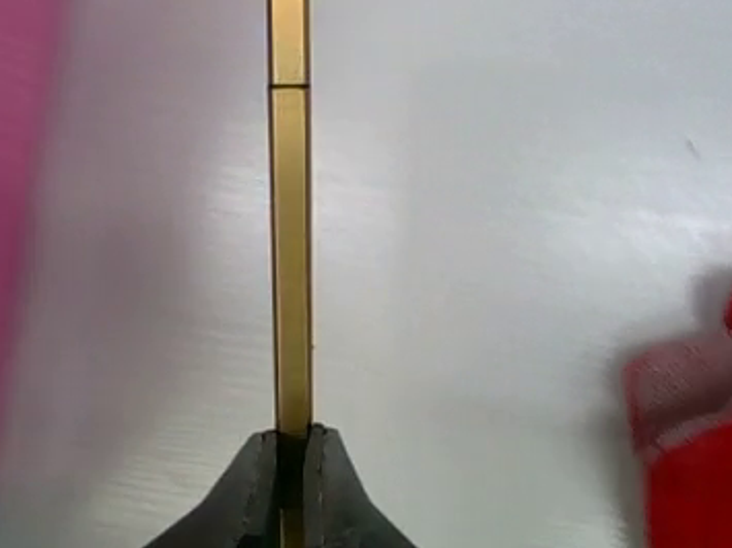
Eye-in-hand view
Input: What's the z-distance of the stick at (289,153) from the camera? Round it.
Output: Looking through the camera, the stick at (289,153) is about 13cm away.
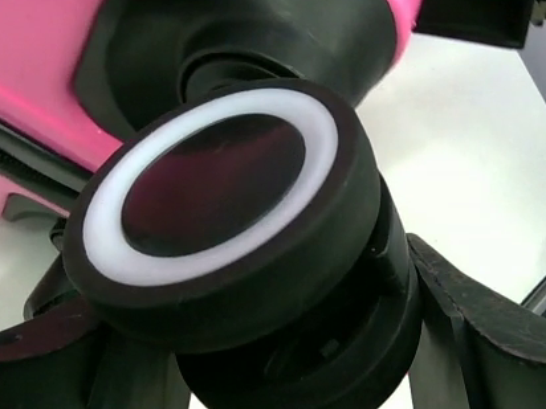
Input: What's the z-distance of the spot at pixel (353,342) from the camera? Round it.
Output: Looking through the camera, the spot at pixel (353,342) is about 10cm away.
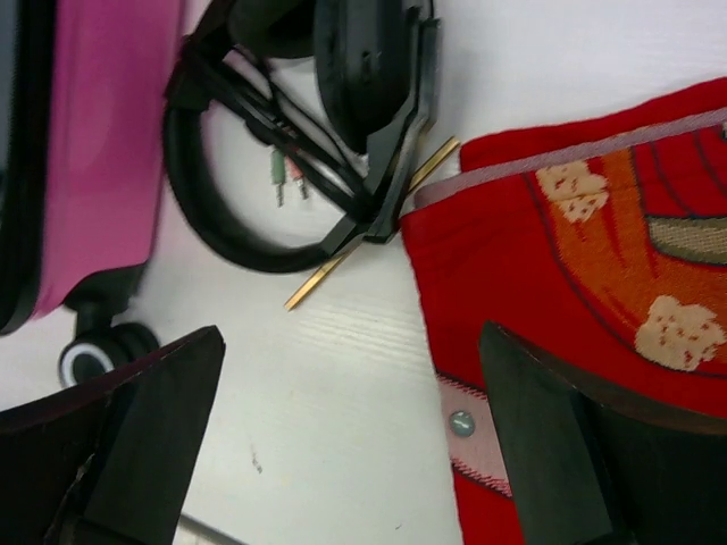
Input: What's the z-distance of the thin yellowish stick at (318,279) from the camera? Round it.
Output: Looking through the camera, the thin yellowish stick at (318,279) is about 30cm away.
